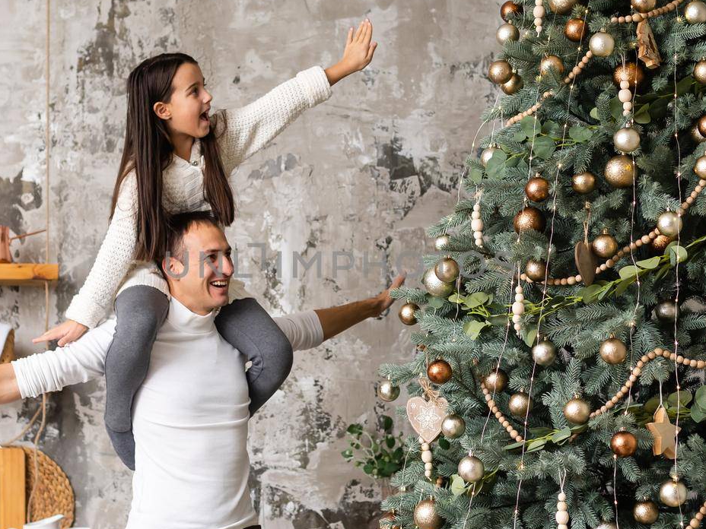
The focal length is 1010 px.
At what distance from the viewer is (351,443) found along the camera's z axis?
3.45 m

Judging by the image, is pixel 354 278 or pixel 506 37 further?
pixel 354 278

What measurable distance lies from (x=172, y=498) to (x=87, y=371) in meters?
0.37

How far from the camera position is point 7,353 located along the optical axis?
326 cm

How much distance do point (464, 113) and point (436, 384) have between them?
5.64ft

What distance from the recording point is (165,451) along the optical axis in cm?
237

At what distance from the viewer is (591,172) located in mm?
2013

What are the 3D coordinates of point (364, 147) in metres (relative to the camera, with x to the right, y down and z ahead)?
(0.04, -0.41, 3.54)

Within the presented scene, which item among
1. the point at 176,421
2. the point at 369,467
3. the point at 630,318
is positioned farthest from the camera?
the point at 369,467

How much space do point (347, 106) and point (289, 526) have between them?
146cm

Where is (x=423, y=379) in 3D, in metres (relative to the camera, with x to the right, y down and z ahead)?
(0.14, 0.23, 2.07)

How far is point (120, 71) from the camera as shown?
11.4 ft

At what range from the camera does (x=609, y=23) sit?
2.01 meters

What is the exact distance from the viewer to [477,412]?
203cm

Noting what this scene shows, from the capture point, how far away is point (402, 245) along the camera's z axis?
353 cm

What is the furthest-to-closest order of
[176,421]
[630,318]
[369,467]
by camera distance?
[369,467] > [176,421] > [630,318]

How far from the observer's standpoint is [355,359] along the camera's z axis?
11.5ft

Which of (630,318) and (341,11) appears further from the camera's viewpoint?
(341,11)

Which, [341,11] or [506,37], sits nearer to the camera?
[506,37]

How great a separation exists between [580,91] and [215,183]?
0.94 m

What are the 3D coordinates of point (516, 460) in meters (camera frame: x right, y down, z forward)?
(0.31, 0.37, 1.93)

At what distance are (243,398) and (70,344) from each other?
0.43 metres

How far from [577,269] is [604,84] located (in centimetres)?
38
